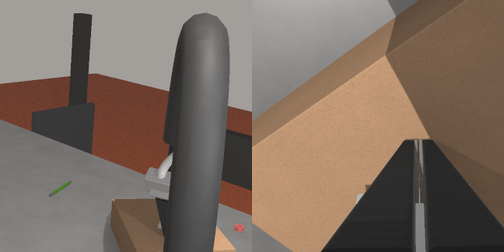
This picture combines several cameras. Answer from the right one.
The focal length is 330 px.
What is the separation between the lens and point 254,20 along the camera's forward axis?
0.209 m

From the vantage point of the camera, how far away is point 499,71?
147 millimetres

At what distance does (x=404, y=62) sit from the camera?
14.8 centimetres

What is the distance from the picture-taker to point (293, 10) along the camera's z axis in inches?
8.01

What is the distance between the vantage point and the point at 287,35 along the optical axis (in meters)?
0.212
